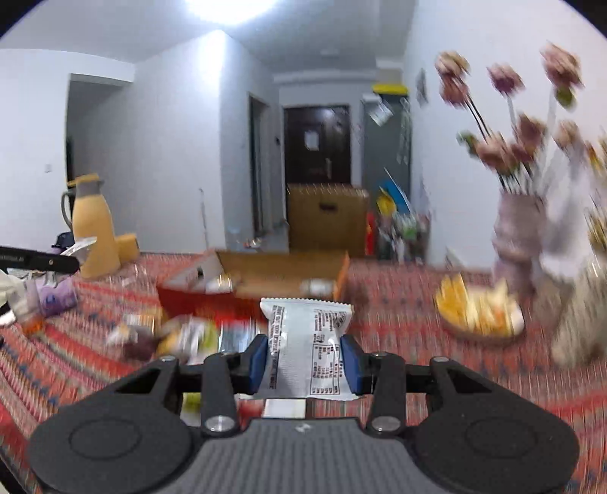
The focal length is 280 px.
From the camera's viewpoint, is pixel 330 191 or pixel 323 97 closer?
pixel 330 191

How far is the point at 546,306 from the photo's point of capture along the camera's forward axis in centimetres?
38.8

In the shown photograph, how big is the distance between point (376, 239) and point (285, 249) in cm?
131.7

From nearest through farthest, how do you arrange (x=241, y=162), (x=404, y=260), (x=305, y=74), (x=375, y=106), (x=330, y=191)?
(x=330, y=191) → (x=404, y=260) → (x=375, y=106) → (x=241, y=162) → (x=305, y=74)

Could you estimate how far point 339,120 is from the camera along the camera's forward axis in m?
4.268

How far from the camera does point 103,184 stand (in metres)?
3.091

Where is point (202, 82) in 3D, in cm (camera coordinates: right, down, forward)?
(-111.3, -207.5, 240.4)

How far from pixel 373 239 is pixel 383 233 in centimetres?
14.5

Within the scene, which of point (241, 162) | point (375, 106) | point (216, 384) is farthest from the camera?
point (241, 162)

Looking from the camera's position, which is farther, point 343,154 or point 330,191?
point 343,154

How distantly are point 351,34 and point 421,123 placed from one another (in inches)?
64.29

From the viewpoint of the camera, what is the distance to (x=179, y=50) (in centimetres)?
227.6

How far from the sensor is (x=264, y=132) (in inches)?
152.78

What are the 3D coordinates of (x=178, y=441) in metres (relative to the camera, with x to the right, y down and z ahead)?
(-0.026, 0.034, 0.046)

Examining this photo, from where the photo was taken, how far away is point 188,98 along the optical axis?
249.1 centimetres

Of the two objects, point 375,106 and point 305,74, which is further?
point 305,74

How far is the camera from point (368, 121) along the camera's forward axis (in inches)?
105.87

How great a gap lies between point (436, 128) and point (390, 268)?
1.498 metres

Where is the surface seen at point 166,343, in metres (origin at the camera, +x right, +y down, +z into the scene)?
(-0.184, 0.092, 0.337)

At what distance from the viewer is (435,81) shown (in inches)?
56.09

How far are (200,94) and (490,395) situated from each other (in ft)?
10.918

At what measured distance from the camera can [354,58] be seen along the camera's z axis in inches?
125.28

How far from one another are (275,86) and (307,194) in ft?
12.934
